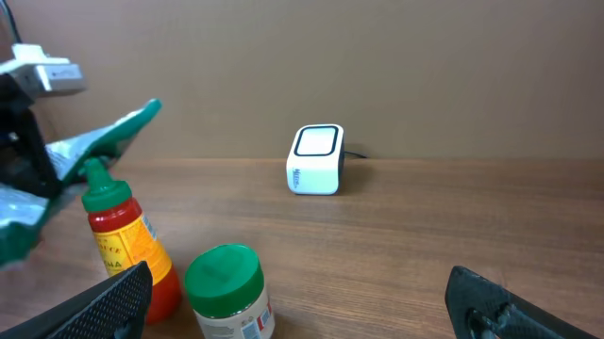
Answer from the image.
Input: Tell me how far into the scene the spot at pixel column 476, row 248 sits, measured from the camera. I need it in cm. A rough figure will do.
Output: 36 cm
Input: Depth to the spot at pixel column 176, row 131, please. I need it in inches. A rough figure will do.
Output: 30 in
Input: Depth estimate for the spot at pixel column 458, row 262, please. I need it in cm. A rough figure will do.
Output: 34 cm
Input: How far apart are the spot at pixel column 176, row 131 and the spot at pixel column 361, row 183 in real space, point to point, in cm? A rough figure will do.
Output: 49 cm
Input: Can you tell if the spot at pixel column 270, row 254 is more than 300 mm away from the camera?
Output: yes
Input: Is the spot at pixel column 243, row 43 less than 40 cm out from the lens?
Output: no
